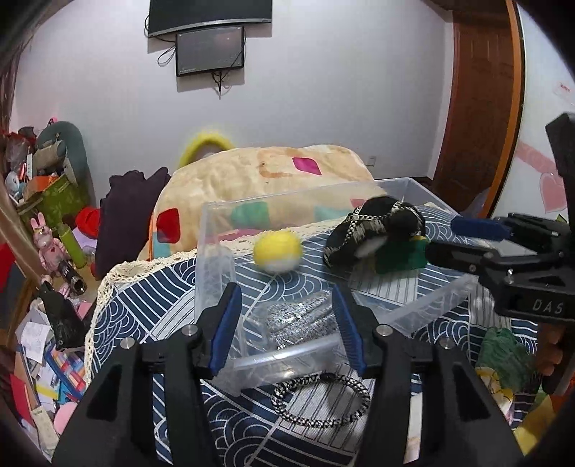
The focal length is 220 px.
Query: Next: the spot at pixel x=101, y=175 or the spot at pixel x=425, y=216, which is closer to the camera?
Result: the spot at pixel x=425, y=216
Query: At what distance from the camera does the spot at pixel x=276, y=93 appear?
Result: 119.8 cm
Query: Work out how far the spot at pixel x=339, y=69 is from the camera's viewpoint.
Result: 117.6 cm
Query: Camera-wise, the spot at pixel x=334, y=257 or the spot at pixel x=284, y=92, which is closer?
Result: the spot at pixel x=334, y=257
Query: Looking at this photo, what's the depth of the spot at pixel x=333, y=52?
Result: 108.6 cm
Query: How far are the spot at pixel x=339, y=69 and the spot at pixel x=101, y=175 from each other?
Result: 178.6 cm
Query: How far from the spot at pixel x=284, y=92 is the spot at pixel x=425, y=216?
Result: 131.8 cm
